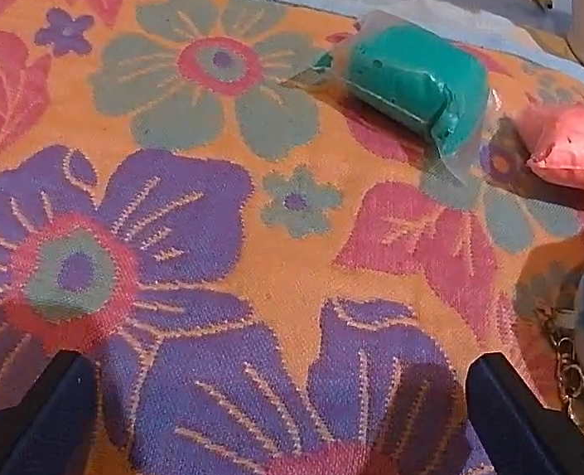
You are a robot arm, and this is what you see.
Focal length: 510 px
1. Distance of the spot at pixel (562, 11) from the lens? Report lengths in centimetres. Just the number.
30.8
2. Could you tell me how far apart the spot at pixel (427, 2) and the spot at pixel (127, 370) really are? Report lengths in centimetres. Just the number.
24.9
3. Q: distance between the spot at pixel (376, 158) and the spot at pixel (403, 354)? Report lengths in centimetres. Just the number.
7.1
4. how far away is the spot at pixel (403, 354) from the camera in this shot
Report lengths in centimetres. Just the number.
13.0
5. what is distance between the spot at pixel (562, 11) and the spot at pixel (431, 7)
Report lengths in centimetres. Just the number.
13.6
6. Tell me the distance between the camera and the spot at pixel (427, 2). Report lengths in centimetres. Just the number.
26.1
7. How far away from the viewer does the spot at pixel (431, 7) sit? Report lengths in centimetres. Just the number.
25.7
